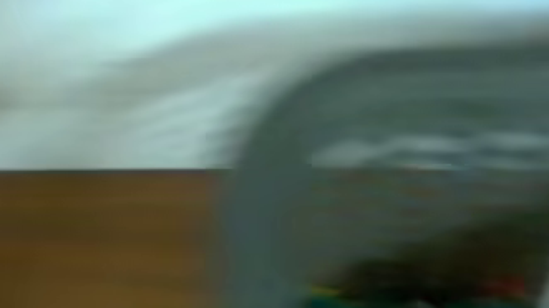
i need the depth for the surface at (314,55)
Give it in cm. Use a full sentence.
Relative to the camera, the surface at (314,55) sits at a depth of 35.0 cm.

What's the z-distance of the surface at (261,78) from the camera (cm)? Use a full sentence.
In this image, the depth of the surface at (261,78) is roughly 37.3 cm.

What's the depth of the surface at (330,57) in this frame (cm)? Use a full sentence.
The camera sees the surface at (330,57) at a depth of 35.2 cm.

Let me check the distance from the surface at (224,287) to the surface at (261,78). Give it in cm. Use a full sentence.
The surface at (224,287) and the surface at (261,78) sit about 21.5 cm from each other.

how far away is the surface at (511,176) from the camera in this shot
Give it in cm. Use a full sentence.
The distance between the lens and the surface at (511,176) is 27.6 cm.

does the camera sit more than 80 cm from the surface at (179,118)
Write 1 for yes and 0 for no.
0

